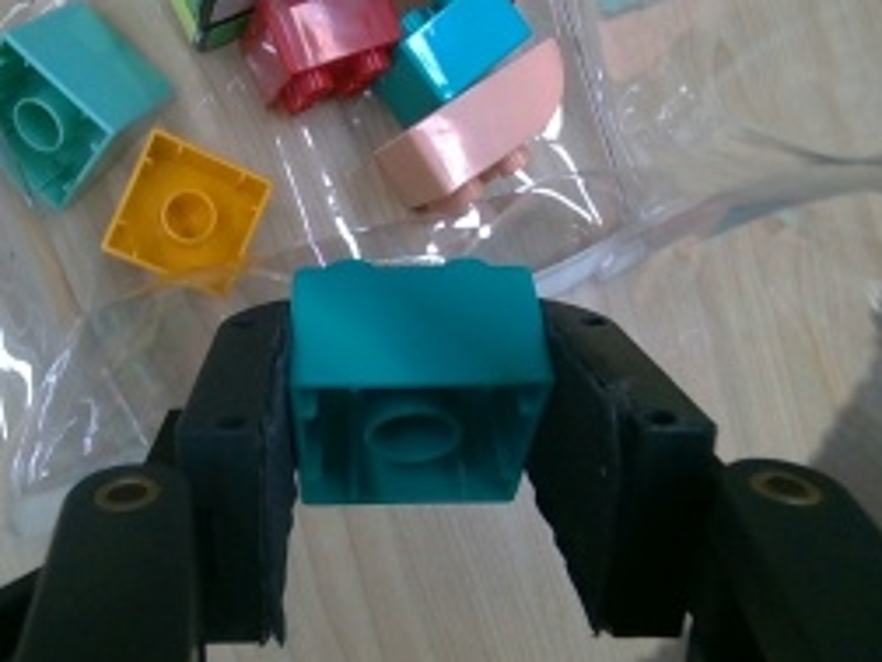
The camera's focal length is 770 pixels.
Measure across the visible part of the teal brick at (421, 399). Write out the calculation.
Real span ≈ 3.1 cm
Endpoints: (421, 267), (421, 502)
Apparent span = 502 - 267 = 235 px
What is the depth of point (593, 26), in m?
0.23
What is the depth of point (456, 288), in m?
0.10
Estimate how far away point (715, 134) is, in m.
0.25
